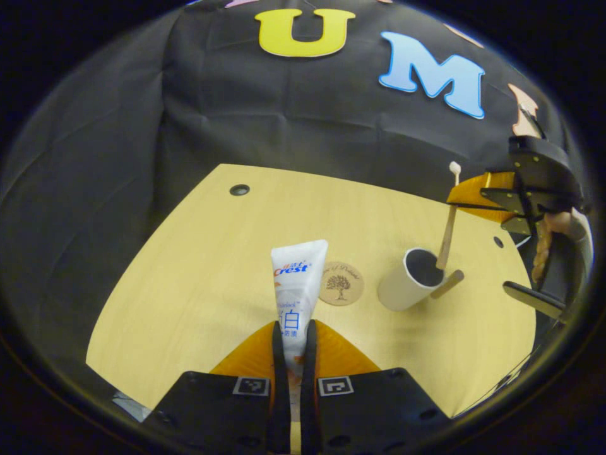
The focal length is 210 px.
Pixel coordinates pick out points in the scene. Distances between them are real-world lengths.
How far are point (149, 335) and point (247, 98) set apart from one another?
2.722 ft

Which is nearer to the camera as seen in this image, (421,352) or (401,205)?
(421,352)

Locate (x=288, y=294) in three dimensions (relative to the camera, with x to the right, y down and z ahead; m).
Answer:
(-0.009, 0.051, 0.128)

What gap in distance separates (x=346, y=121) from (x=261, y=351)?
737mm

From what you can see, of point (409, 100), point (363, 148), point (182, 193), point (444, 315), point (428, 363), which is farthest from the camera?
point (182, 193)

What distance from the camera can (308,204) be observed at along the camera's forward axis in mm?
524

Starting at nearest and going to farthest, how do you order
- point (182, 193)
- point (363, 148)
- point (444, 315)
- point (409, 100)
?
1. point (444, 315)
2. point (409, 100)
3. point (363, 148)
4. point (182, 193)

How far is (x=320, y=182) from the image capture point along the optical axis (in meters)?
0.620

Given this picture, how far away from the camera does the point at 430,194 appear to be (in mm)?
648

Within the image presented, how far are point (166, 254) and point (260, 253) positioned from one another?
0.674 feet

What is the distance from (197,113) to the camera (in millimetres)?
614

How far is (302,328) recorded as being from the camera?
0.368 ft

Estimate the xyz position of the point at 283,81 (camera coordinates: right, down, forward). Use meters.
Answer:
(-0.062, -0.571, 0.522)

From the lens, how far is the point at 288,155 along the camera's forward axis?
2.413ft

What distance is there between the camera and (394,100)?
1.592ft

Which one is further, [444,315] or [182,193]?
[182,193]

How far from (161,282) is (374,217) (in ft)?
1.731

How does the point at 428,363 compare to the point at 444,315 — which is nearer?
the point at 428,363

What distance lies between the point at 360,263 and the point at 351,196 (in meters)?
0.266

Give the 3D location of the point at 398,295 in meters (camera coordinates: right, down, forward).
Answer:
(0.158, 0.125, 0.288)

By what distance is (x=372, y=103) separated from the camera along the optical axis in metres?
0.526

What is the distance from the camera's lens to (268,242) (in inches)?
16.23

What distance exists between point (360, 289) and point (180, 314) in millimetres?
329
